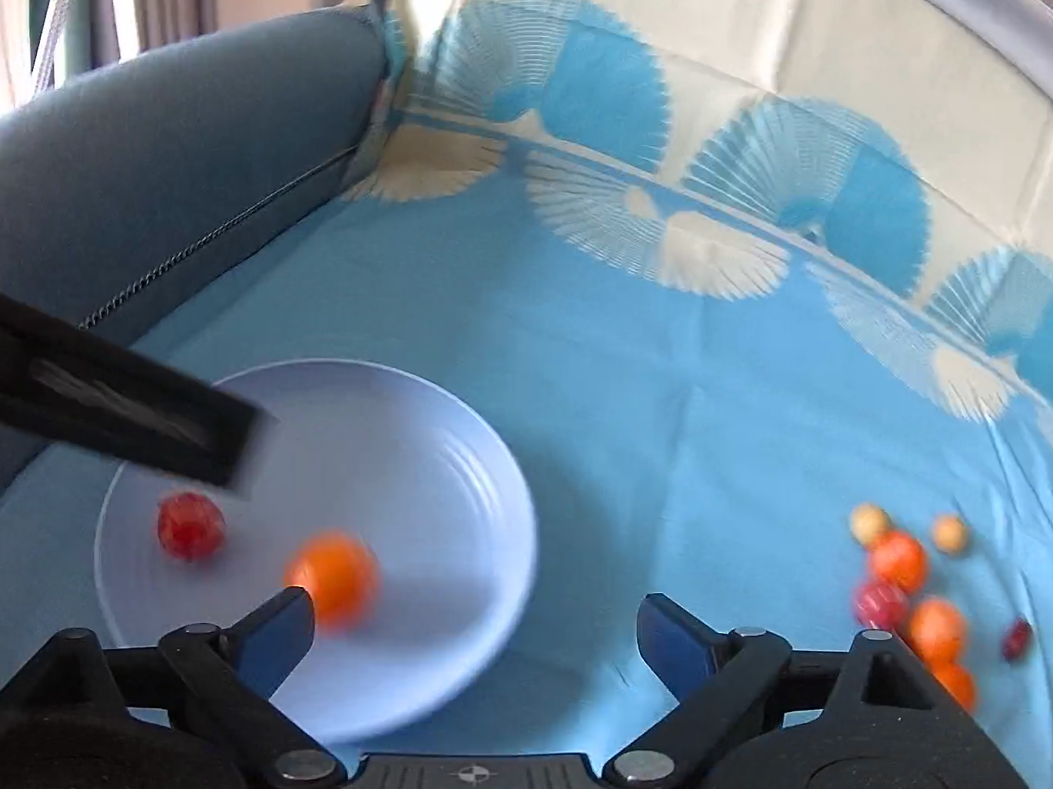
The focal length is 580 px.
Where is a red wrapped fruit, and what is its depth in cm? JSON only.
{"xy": [191, 525], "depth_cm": 22.7}
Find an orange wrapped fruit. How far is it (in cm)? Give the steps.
Pixel: (335, 573)
Endpoints: (307, 541), (365, 617)
Span in the image = √((365 - 307)² + (617 - 541)²) = 96 px
Physical span ≈ 4.0 cm
Distance from the camera = focal length × physical span / span in the image = 580 × 4.0 / 96 = 24.2 cm
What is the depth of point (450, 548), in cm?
25.8
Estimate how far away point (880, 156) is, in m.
0.401
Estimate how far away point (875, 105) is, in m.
0.373
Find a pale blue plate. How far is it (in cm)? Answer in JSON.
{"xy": [481, 472], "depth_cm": 27.7}
